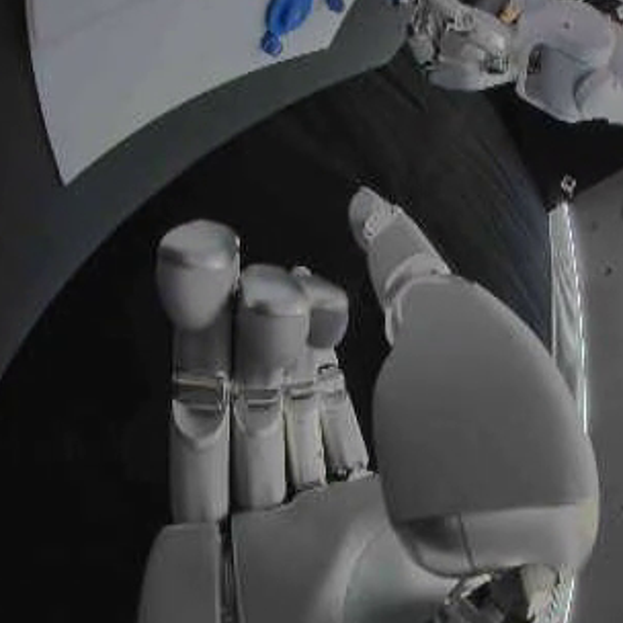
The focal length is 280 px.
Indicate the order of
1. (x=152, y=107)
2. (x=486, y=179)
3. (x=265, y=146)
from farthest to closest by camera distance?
(x=486, y=179) > (x=265, y=146) > (x=152, y=107)

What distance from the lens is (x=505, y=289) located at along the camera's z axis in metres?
1.32

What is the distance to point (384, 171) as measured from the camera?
105.6 cm

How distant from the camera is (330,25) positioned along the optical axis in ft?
1.06

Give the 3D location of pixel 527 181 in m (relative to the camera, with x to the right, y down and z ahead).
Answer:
(2.111, -1.092, 2.075)

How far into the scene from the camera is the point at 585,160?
5.797ft

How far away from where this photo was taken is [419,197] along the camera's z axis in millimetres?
1126

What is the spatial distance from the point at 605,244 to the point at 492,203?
3.743 feet

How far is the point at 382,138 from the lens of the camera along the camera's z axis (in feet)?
3.63

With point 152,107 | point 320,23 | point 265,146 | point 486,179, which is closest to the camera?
point 152,107

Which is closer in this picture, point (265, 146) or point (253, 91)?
point (253, 91)

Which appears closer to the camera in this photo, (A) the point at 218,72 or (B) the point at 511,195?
(A) the point at 218,72

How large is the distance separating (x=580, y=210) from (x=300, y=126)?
2862mm

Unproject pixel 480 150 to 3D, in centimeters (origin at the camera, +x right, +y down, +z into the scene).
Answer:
(118.5, -96.6, 161.9)

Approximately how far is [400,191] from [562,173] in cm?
256.7

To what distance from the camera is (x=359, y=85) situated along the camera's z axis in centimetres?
112.3

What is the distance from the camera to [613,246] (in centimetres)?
123.4

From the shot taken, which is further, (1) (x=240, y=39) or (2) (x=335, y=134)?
(2) (x=335, y=134)

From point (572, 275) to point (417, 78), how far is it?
5.679 feet

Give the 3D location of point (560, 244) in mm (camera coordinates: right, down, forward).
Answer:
(2306, -536, 1858)

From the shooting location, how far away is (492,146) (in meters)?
1.78

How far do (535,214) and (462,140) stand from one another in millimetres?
1231

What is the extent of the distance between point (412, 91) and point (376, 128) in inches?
21.43
